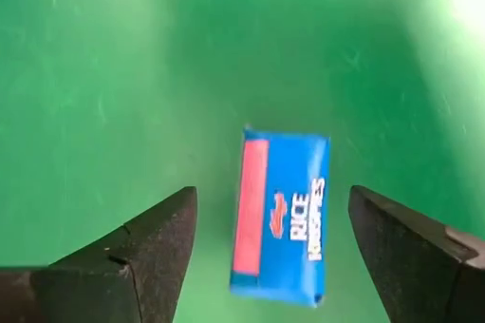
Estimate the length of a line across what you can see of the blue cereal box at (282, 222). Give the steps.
Actual span ~ 6.6 cm
Edge pixels: (275, 299), (292, 134)
Span in the image = sqrt((292 - 275)**2 + (299 - 134)**2) = 166 px
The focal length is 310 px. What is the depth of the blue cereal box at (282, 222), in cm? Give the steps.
Depth = focal length * actual span / span in the image = 310 * 6.6 / 166 = 12.3 cm
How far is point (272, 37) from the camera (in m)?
0.277
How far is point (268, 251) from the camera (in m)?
0.121
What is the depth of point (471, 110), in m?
0.274
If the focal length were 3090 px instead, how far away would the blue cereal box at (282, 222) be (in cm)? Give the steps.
Depth = focal length * actual span / span in the image = 3090 * 6.6 / 166 = 122.9 cm
